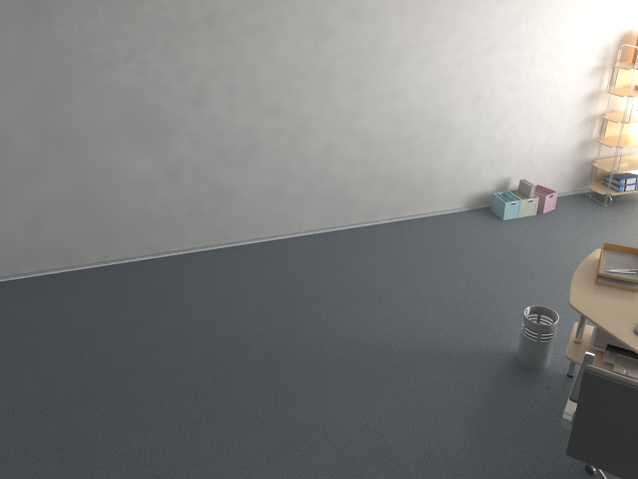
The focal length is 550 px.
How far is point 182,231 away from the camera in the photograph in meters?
5.10

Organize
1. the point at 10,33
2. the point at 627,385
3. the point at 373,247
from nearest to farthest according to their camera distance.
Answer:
the point at 627,385, the point at 10,33, the point at 373,247

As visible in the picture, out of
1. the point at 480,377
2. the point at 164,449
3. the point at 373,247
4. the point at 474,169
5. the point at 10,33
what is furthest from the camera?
the point at 474,169

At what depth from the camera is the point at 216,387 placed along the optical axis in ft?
11.7

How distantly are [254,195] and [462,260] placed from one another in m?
1.97

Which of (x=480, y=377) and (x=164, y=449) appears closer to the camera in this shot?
(x=164, y=449)

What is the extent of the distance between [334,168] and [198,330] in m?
2.02

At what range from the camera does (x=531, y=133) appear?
5.56 m

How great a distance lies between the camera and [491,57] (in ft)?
16.7

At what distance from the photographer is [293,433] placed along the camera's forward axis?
3.22 meters

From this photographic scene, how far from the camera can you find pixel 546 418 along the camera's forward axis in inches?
127

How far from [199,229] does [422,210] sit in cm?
224

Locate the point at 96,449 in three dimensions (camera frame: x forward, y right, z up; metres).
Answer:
(3.17, -1.27, -1.20)

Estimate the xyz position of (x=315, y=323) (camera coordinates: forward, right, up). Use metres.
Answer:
(4.14, -0.03, -0.63)

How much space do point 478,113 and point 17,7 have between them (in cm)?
396

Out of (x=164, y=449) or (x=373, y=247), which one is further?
(x=373, y=247)

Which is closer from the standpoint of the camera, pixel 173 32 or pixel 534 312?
pixel 534 312

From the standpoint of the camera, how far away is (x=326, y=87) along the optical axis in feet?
15.8

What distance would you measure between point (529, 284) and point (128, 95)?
3.59 meters

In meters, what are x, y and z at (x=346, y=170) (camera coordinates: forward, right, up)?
(5.23, 0.26, 0.65)

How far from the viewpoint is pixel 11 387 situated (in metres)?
3.65

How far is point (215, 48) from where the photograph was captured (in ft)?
14.6

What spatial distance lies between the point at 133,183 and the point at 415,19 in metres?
2.82
